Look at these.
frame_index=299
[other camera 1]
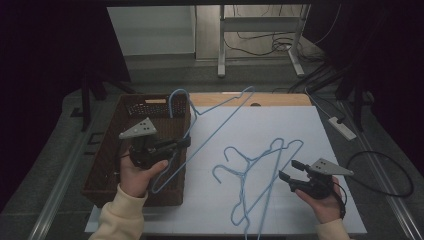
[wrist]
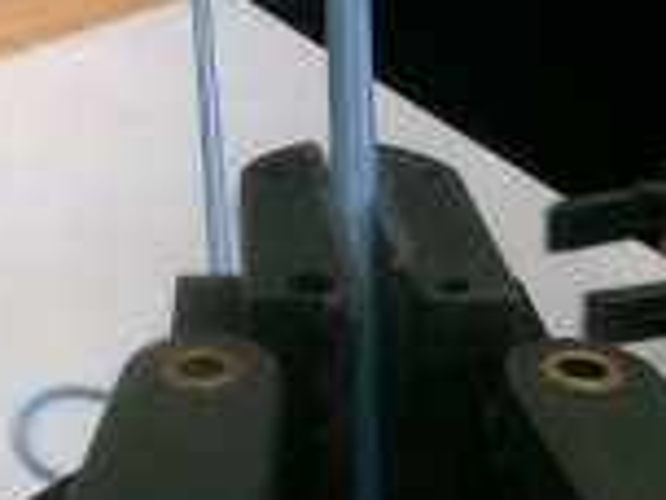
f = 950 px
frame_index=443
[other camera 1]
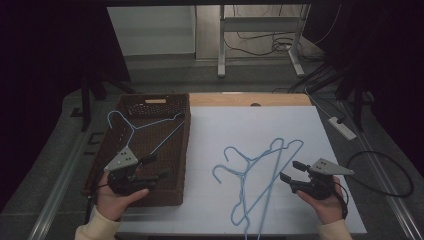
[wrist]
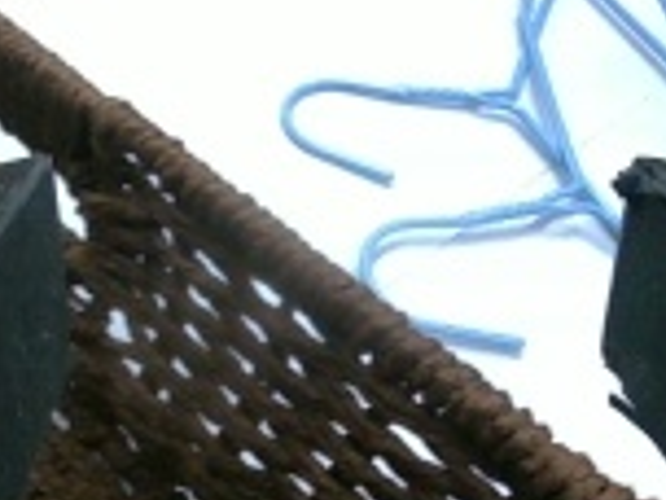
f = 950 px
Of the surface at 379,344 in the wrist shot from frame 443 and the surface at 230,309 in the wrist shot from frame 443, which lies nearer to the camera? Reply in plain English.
The surface at 379,344 in the wrist shot from frame 443 is in front.
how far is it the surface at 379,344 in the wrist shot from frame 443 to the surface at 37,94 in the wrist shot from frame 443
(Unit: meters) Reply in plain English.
approx 0.100 m
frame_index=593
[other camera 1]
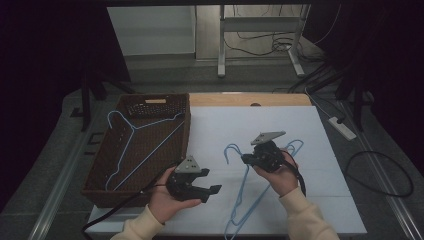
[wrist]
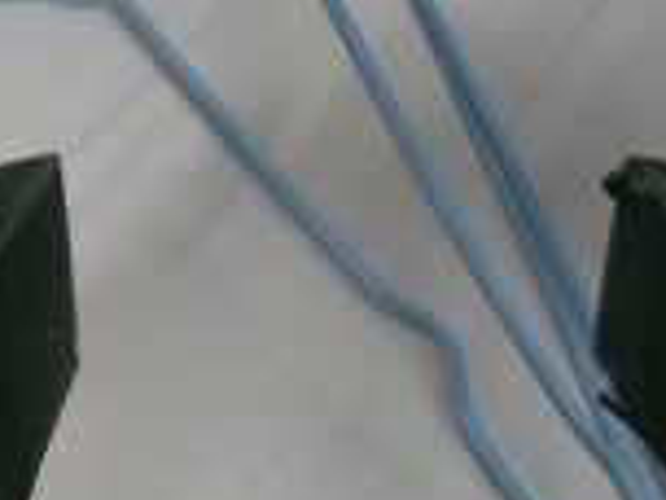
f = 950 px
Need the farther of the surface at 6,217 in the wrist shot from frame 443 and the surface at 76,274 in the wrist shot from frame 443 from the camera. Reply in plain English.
That would be the surface at 76,274 in the wrist shot from frame 443.
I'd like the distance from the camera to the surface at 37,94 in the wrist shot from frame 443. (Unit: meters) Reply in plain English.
The depth is 0.209 m.
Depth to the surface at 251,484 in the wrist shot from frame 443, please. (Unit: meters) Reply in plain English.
Looks like 0.210 m.
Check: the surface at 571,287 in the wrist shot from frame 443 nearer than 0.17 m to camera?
nope
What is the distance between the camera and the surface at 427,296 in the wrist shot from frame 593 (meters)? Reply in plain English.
Estimated at 0.254 m.
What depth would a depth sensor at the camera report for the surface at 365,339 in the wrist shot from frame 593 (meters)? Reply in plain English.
I'd say 0.242 m.
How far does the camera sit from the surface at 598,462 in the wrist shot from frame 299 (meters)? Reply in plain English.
About 0.069 m.
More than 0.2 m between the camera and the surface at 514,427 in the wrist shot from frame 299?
nope
